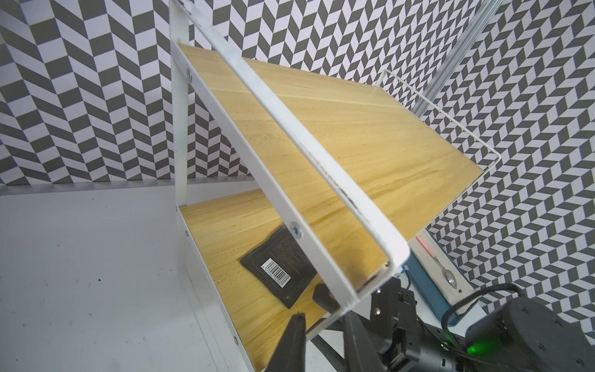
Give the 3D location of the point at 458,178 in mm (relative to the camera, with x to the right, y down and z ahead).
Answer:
(166, -16, 231)

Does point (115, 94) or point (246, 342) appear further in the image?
point (115, 94)

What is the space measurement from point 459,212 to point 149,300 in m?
0.853

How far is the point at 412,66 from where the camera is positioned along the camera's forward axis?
595 mm

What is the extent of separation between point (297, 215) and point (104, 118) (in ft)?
1.460

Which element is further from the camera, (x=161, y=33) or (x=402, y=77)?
(x=402, y=77)

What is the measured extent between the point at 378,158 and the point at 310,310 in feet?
0.603

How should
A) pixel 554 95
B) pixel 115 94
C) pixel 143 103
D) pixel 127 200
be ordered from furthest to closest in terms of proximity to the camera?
pixel 554 95
pixel 127 200
pixel 143 103
pixel 115 94

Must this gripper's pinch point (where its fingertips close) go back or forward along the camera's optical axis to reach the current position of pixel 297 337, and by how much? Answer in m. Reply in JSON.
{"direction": "back", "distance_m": 0.022}

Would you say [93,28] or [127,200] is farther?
[127,200]

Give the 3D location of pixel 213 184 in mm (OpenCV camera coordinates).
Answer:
(-240, -21, 525)

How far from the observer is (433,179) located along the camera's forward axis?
0.670ft

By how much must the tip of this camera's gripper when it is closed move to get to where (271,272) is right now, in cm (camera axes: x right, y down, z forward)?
(-4.6, 4.3, 16.6)

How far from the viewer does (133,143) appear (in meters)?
0.395

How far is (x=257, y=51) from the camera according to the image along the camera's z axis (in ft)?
1.261

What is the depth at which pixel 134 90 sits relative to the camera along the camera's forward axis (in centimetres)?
34.1

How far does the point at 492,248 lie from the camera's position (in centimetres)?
64.1

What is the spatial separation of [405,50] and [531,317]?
1.943 feet

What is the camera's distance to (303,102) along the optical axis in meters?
0.180

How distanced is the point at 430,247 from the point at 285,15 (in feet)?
2.255

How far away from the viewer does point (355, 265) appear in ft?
0.304

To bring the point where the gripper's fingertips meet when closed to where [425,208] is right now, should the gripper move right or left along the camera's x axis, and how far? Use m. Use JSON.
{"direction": "right", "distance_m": 0.091}

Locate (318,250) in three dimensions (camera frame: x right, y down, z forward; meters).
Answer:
(0.004, 0.022, 0.087)

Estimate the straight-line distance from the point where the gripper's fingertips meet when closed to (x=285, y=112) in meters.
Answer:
0.087

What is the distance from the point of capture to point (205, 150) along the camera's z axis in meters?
0.474

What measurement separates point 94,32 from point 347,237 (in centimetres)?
41.9

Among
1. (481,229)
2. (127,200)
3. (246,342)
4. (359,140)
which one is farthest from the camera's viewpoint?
(481,229)
